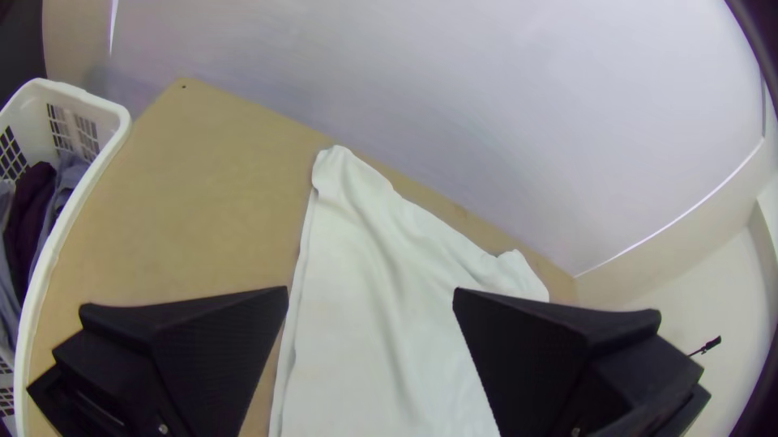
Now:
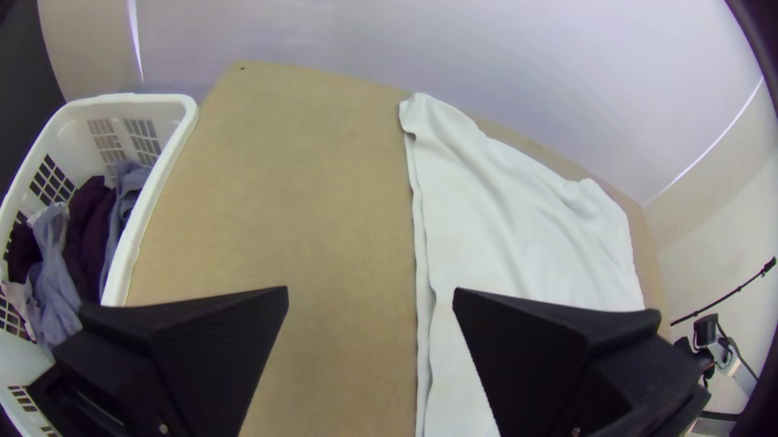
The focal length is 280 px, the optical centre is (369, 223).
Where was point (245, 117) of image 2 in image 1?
[166, 144]
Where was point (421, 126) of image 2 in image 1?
[330, 182]
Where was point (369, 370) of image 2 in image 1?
hidden
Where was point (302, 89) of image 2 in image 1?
[228, 122]
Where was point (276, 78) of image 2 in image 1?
[209, 104]
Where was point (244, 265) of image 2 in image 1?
[134, 294]
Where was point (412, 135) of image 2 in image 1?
[316, 191]
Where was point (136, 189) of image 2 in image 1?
[70, 188]
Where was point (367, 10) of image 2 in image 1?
[318, 46]
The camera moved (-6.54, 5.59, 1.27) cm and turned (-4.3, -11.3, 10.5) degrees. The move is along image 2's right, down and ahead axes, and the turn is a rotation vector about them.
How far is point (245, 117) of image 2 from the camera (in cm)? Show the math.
In image 1: (166, 144)
Lens distortion: too large to triangulate
Depth ≈ 32.8 cm
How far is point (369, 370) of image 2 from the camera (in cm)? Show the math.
In image 1: hidden, so can't triangulate
Depth ≈ 22.9 cm
